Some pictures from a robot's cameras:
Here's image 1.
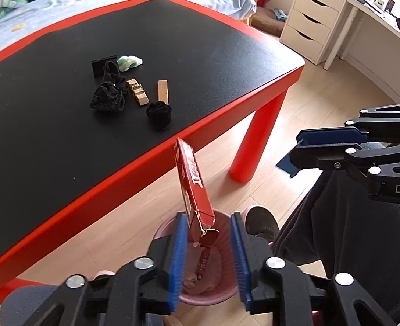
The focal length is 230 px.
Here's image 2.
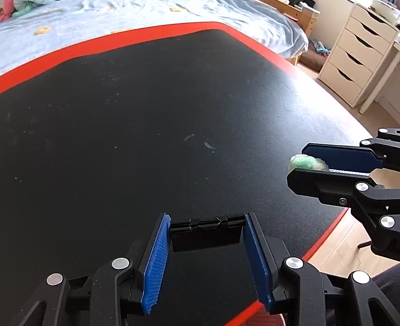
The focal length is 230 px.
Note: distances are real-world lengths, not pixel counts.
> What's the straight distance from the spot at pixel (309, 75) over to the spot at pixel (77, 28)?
approx. 149.2cm
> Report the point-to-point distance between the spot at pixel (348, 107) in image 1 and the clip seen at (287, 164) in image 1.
approx. 135.5cm
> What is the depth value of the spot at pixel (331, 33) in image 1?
approx. 115.2cm
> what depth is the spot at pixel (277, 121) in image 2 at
approx. 30.5cm
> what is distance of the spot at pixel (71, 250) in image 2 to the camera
approx. 16.7cm
